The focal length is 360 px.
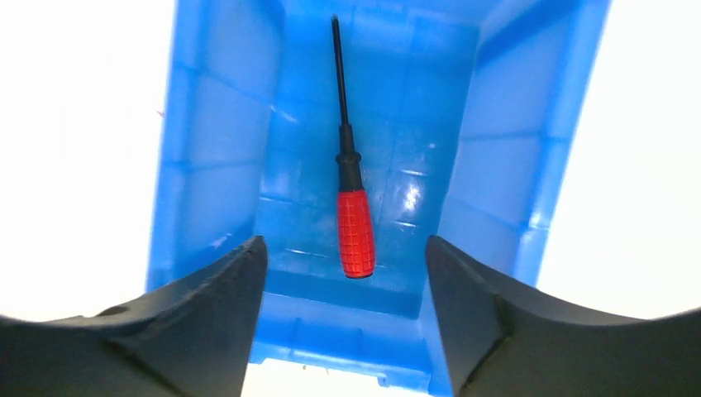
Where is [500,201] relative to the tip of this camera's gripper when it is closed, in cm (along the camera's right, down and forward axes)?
(7.2, -1.8, 1.8)

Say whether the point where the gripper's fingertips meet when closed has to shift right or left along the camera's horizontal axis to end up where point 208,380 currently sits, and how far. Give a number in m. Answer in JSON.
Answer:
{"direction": "left", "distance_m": 0.034}

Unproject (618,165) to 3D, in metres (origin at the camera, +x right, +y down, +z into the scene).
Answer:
(0.185, -0.025, 0.244)

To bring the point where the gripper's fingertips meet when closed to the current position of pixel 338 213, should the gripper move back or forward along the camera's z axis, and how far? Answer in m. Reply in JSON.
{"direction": "forward", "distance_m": 0.093}

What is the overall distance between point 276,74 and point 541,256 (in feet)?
0.62

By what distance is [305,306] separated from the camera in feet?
0.84

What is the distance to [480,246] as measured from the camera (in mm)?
181

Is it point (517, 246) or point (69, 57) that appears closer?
point (517, 246)

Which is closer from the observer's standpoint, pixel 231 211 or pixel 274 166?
pixel 231 211

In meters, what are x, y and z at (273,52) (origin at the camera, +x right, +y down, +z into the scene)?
(-0.049, -0.094, 0.223)

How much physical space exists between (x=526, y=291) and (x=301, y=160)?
0.19 meters

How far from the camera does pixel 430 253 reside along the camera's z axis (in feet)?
0.48

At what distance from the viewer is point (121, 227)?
26.5cm

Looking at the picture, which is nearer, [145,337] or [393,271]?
[145,337]

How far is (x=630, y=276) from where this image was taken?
255 mm

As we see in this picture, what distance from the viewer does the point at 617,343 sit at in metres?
0.05

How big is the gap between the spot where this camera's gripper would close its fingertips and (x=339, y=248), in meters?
0.11

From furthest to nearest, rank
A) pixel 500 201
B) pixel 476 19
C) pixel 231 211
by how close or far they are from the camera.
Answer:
pixel 476 19
pixel 231 211
pixel 500 201

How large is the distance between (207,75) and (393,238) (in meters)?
0.16

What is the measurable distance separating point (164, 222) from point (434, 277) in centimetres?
11.0

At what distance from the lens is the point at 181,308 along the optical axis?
0.08 m

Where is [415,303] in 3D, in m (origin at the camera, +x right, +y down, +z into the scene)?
(0.047, 0.075, 0.261)

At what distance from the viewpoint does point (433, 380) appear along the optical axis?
0.22 meters

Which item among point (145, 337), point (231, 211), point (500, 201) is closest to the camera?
point (145, 337)

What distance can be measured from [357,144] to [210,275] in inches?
6.51

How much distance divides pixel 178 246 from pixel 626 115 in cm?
28.6

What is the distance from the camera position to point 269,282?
261 millimetres
